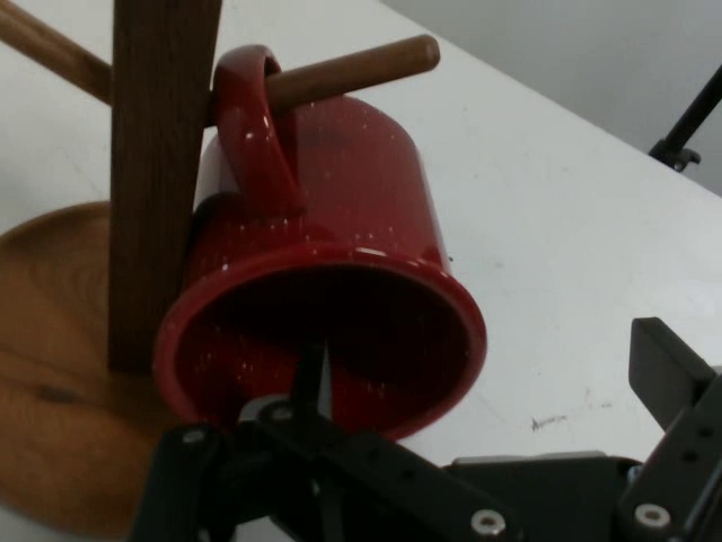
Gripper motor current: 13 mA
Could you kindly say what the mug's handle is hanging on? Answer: The mug's handle is hanging on a peg of the stand.
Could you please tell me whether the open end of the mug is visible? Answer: Yes, it is visible.
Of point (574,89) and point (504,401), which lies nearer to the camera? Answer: point (504,401)
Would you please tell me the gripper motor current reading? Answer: The gripper motor current reading is 13 mA.
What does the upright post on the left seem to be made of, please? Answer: The post seems to be made of wood.
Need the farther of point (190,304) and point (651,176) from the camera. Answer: point (651,176)
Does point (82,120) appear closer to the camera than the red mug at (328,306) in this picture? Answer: no
